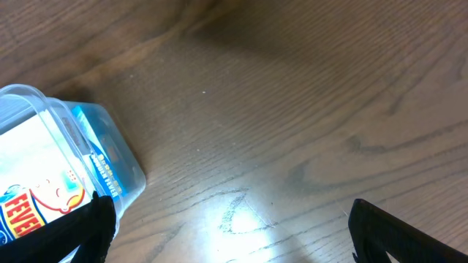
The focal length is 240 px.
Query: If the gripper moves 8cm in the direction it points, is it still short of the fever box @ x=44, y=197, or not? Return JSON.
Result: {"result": true}
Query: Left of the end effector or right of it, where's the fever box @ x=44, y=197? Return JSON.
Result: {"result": "left"}
